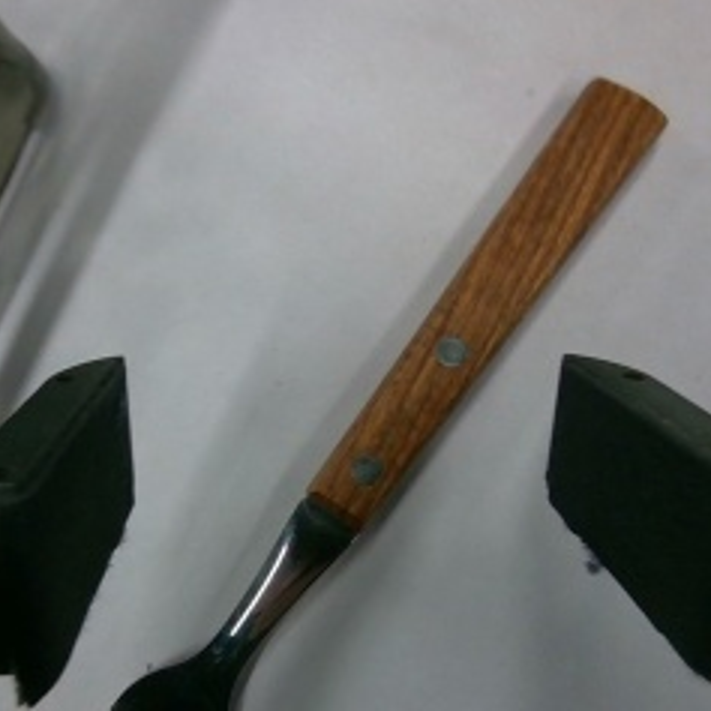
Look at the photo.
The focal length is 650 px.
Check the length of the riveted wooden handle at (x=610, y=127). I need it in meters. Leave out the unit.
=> 0.096
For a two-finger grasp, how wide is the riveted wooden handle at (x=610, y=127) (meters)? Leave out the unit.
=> 0.014
